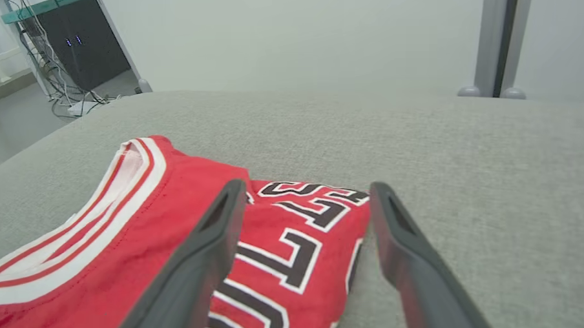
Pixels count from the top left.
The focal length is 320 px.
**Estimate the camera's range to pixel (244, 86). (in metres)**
0.865 metres

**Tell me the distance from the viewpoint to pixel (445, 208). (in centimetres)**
19.0 centimetres

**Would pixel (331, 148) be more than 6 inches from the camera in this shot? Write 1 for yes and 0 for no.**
1

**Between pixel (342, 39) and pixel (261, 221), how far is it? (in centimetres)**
56.8 centimetres

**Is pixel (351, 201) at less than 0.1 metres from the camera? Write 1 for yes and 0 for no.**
0

